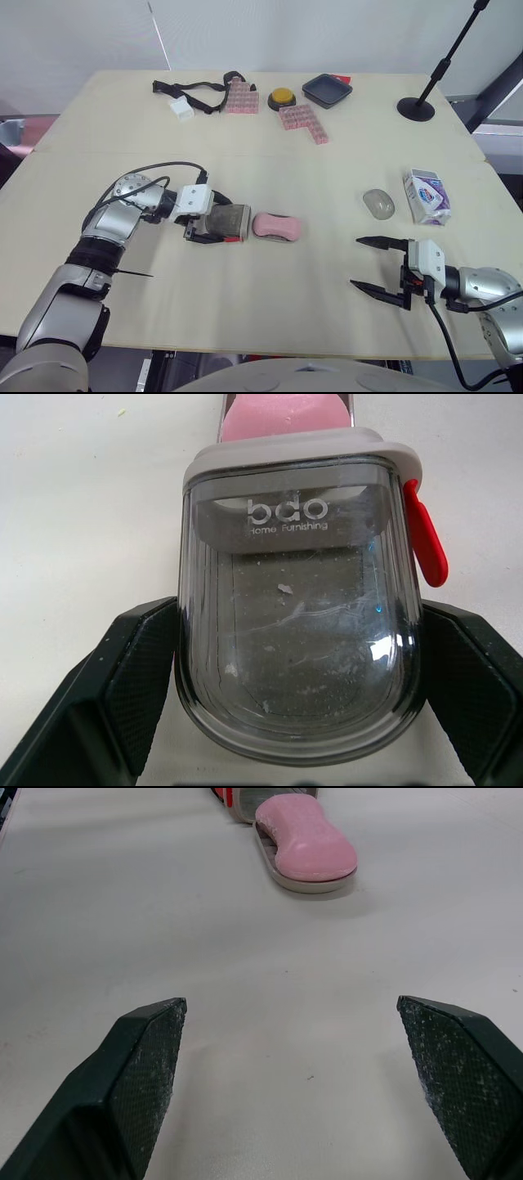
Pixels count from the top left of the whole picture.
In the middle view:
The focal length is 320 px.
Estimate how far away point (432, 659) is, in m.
0.084
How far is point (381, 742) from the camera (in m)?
0.075
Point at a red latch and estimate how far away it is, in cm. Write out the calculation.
Position in the image: (426, 542)
Edges: (404, 485), (442, 584)
Size in pixels = √((442 − 404)² + (584 − 485)²) = 106 px
True size ≈ 3.2 cm
Depth = focal length × true size ÷ size in pixels = 320 × 3.2 ÷ 106 = 9.7 cm
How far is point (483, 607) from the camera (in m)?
0.103
